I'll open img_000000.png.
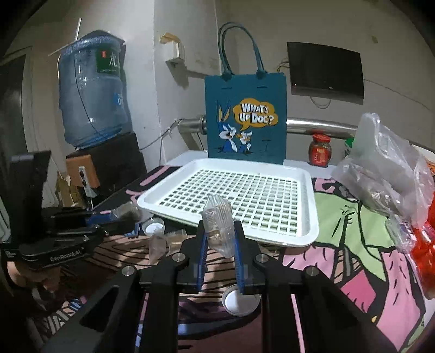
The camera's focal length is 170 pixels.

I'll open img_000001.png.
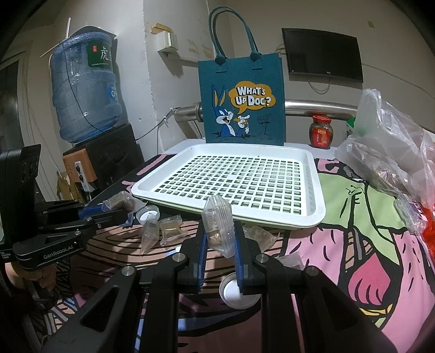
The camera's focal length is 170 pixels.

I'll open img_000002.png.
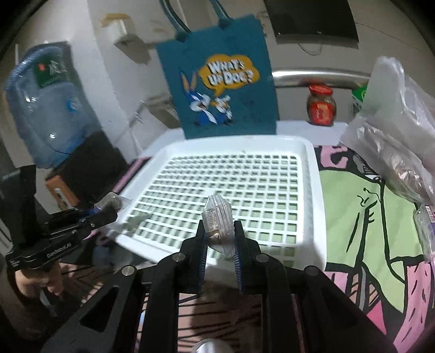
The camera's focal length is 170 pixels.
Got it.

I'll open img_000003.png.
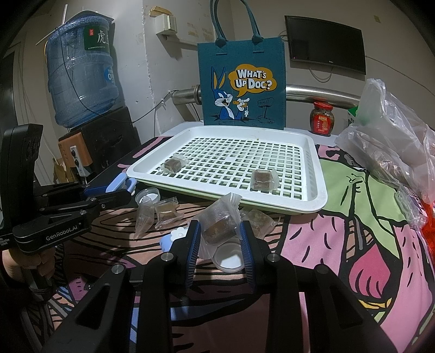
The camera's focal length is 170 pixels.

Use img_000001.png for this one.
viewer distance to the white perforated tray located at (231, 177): 32.5 cm
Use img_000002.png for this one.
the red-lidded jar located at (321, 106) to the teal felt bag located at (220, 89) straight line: 24.9 cm
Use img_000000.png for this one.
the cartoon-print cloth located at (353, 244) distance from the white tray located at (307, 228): 9.5 cm
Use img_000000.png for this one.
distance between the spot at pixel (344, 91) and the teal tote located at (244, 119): 132.5 cm
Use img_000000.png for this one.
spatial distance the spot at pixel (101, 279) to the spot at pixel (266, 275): 23.8 cm
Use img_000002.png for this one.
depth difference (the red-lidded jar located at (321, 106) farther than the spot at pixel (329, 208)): 13.1 cm
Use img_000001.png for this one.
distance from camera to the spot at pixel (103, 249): 19.6 cm
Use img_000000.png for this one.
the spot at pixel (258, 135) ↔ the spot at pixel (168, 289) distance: 49.7 cm
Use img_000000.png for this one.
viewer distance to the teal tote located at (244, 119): 49.2 cm
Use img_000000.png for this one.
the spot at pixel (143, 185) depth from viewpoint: 42.6 cm
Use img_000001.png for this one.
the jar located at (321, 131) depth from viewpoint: 42.7 cm
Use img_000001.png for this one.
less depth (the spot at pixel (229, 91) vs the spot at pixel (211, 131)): the spot at pixel (229, 91)
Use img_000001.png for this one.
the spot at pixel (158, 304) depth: 4.6 cm
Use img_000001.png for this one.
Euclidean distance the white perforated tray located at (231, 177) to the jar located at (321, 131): 33.8 cm
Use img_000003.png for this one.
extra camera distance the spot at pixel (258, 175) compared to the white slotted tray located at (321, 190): 4.7 cm
